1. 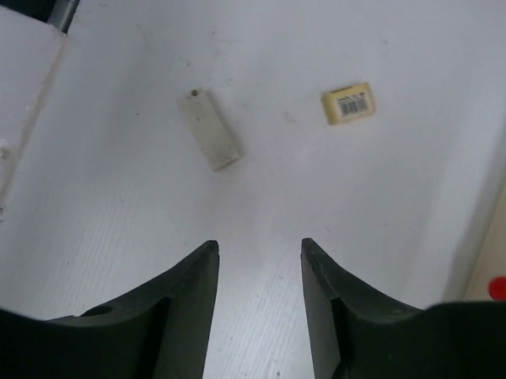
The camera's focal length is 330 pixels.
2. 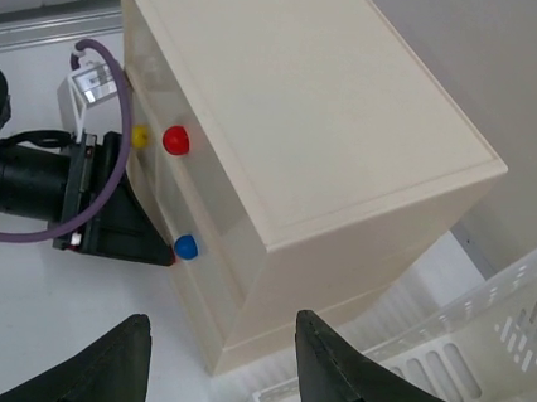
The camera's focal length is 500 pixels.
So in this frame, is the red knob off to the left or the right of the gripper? Left.
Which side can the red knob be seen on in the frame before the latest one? Right.
